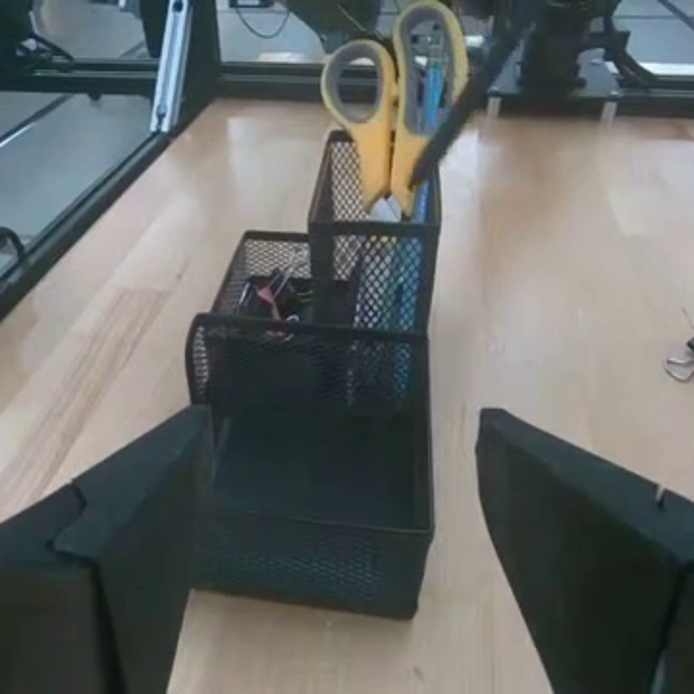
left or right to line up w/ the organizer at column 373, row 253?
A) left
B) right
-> B) right
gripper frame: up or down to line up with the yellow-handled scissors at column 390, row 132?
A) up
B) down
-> A) up
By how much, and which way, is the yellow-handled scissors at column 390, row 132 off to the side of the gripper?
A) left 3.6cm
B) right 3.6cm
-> B) right 3.6cm
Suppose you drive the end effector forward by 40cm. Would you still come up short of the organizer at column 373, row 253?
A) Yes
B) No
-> B) No
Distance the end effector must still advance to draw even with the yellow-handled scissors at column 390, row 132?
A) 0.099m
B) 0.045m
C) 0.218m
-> C) 0.218m
